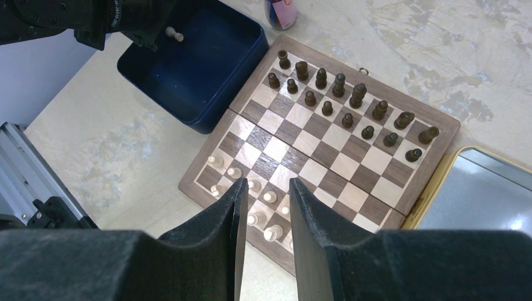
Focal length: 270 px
Operator: How far are the board located at (372,164) and the blue tray located at (191,75) from each other?
Robot: 327 mm
Operator: Wider than 70 mm? I mean the board located at (372,164). (yes/no)
Robot: Yes
Operator: I need the length of the board located at (372,164).
Robot: 284 mm
Operator: What's nearer the camera in this picture, the blue tray located at (191,75) or the board located at (372,164)?
Robot: The board
